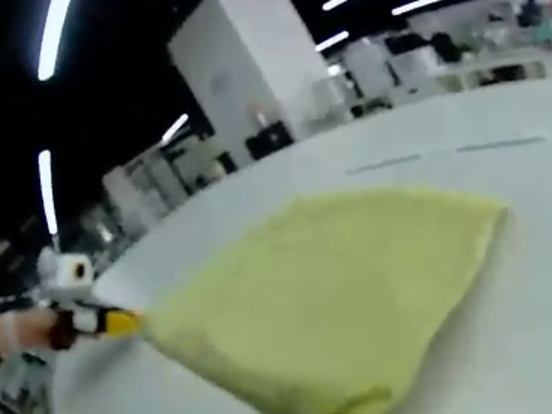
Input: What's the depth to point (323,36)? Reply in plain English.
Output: Maybe 5.500 m.
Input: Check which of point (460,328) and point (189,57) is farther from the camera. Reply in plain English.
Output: I'd go with point (189,57).
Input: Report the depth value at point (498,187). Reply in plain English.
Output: The depth is 0.222 m.
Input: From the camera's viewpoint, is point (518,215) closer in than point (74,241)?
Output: yep
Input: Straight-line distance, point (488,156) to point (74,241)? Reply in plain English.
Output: The distance is about 6.108 m.
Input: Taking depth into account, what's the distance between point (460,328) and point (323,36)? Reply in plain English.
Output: Around 6.441 m.
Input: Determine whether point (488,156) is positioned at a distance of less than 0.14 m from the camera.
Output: nope
